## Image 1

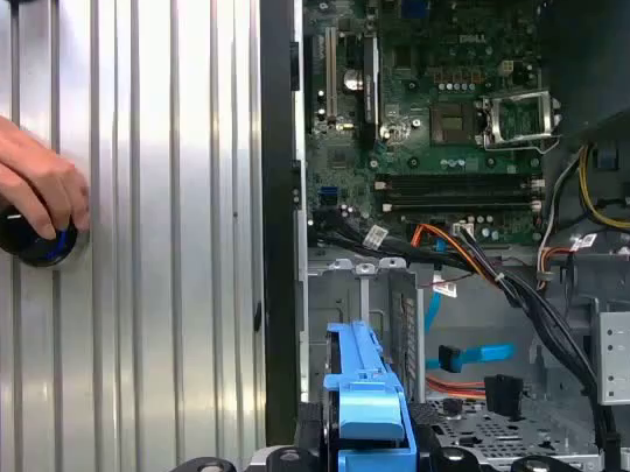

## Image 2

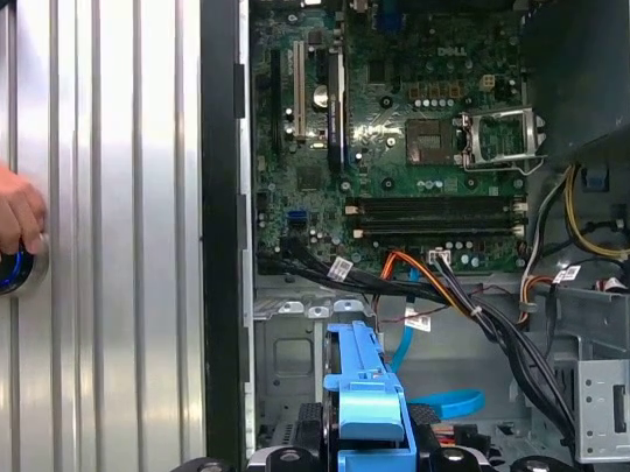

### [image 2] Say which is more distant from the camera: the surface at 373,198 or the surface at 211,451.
the surface at 373,198

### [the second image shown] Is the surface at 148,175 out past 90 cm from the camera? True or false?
false

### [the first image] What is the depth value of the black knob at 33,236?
approx. 42 cm

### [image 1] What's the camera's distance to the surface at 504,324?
approx. 45 cm

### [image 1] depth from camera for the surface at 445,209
approx. 43 cm

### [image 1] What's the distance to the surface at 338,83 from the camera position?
approx. 45 cm

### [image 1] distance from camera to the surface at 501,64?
approx. 44 cm

